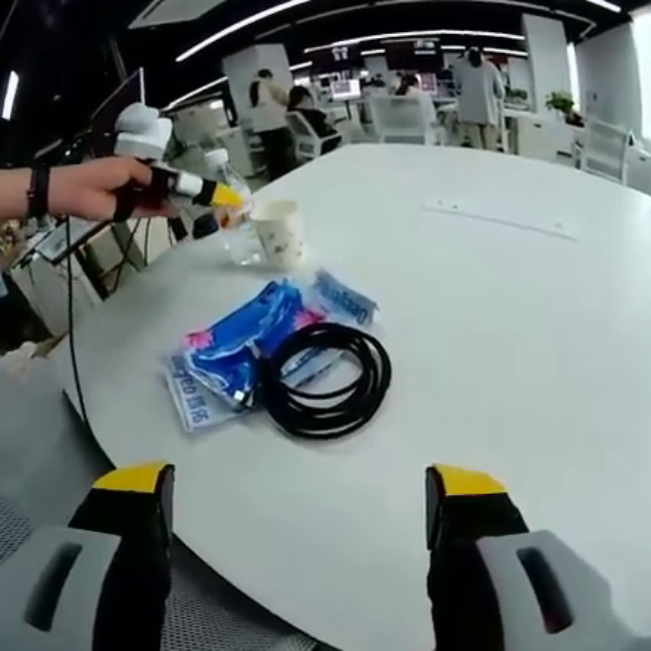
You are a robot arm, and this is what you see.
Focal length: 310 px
Input: Please work out how wide the paper cup is. Answer in a sentence.
Output: For the paper cup, the width is 55 mm.
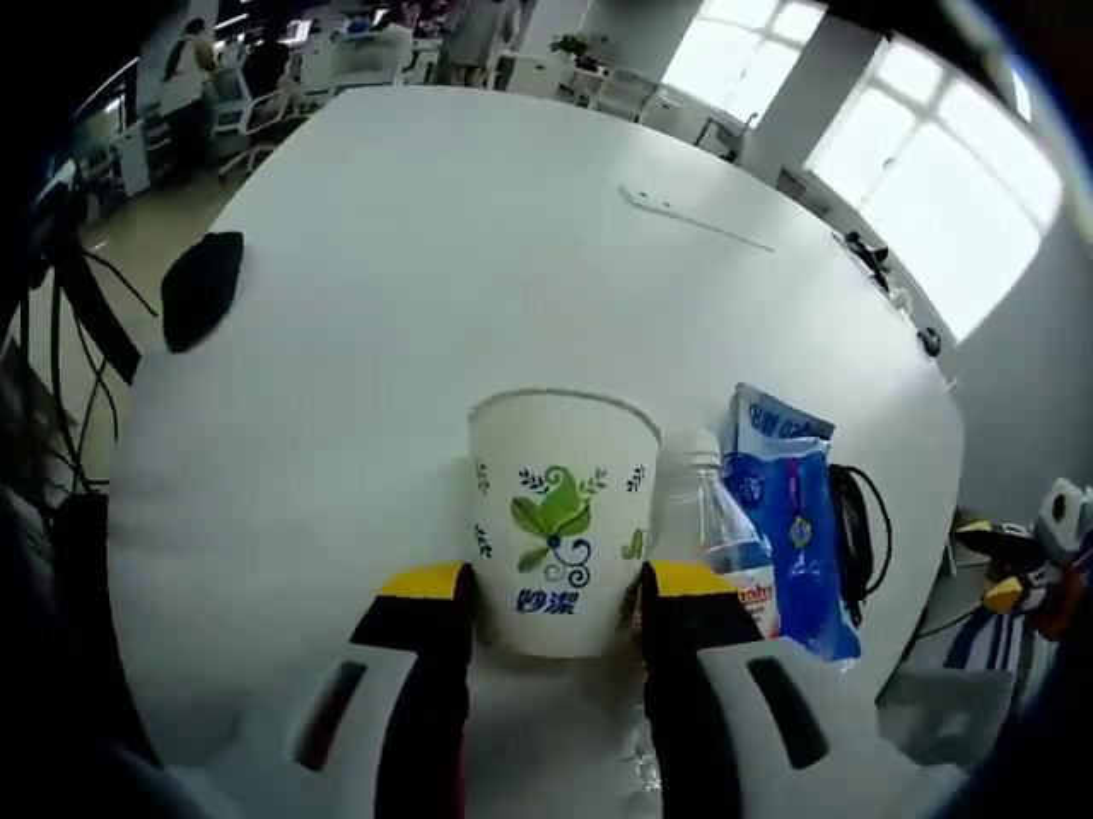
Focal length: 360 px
Input: Please work out how wide the white paper cup is. Answer in a sentence.
Output: For the white paper cup, the width is 53 mm.
